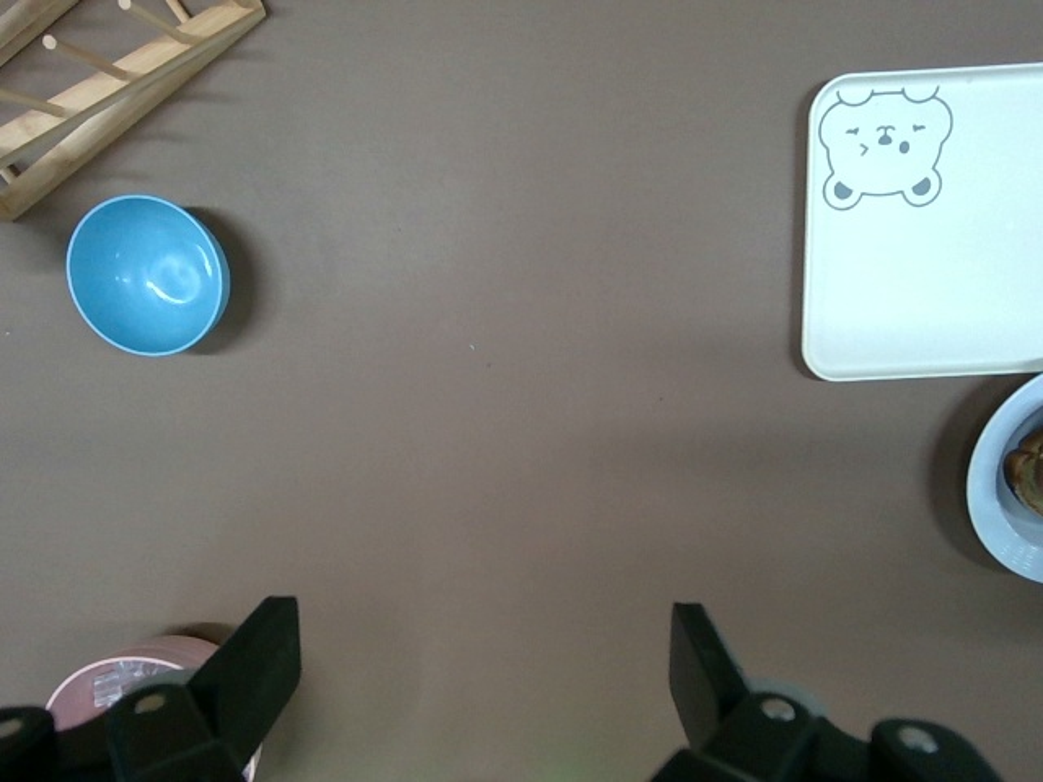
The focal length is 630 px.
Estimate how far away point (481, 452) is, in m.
0.612
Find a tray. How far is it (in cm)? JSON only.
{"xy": [924, 158], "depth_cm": 55.4}
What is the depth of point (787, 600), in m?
0.634
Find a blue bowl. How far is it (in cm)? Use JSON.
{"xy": [147, 269], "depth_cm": 57.0}
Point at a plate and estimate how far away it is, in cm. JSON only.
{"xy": [1007, 528], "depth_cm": 59.1}
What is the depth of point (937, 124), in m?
0.549
